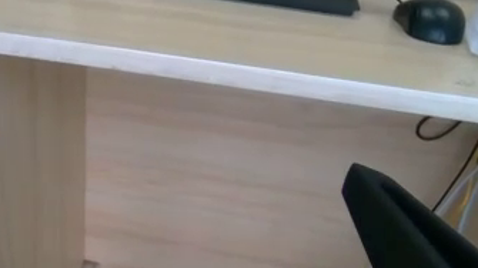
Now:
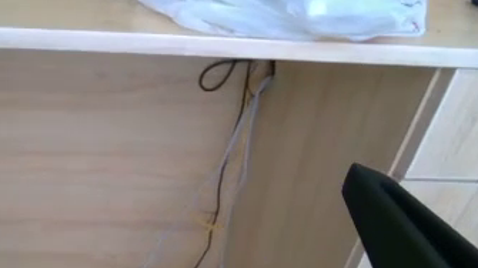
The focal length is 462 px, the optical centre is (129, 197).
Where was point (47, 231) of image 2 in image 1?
[203, 259]
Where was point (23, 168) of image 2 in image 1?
[195, 193]
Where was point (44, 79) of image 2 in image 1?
[244, 106]
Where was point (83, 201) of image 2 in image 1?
[249, 235]
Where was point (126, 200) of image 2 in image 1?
[296, 240]
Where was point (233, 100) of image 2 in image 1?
[455, 153]
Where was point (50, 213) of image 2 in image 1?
[211, 241]
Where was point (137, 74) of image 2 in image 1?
[348, 113]
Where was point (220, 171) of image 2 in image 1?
hidden
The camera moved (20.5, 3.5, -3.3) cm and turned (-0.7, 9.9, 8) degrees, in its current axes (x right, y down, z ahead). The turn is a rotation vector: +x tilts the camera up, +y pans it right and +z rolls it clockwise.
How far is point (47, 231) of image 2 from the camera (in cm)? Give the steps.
Same point in image 1: (203, 259)
Lens distortion: small
With the camera's turn undone = (203, 259) rotated by (0.7, -9.9, -8) degrees = (130, 247)
Shift in x = 130 - 47 = 83 px
Pixels from centre = 130 - 129 = 1 px
Depth = (focal length × move right - pixels from centre × move ahead) / shift = (462 × 20.5 - 1 × (-3.3)) / 83 = (9471 - (-3.3)) / 83 = 9474.3 / 83 = 114.1 cm
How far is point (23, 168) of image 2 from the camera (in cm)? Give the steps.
Same point in image 1: (195, 193)
Lens distortion: small
With the camera's turn undone = (195, 193) rotated by (0.7, -9.9, -8) degrees = (113, 184)
Shift in x = 113 - 23 = 90 px
Pixels from centre = 113 - 129 = -16 px
Depth = (focal length × move right - pixels from centre × move ahead) / shift = (462 × 20.5 - (-16) × (-3.3)) / 90 = (9471 - 52.8) / 90 = 9418.2 / 90 = 104.6 cm
